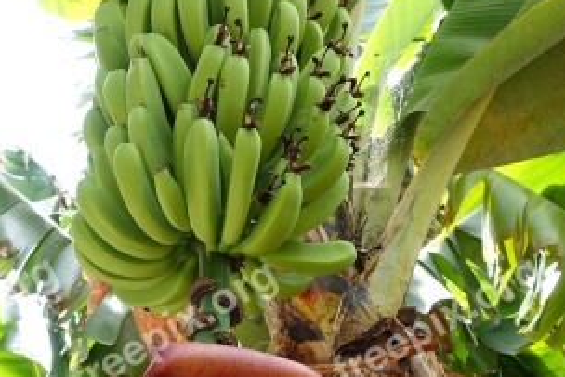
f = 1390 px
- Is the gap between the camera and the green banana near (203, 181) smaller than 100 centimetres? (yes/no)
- no
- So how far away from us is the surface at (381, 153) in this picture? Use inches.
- The depth is 94.8 inches.
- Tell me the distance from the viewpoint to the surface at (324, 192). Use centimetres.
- Approximately 183.3 centimetres.
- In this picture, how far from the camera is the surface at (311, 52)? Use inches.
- 72.7 inches or so.
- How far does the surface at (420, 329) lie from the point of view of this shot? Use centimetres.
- Depth: 207.4 centimetres.
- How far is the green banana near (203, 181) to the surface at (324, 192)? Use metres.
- Best guess: 0.238 metres.
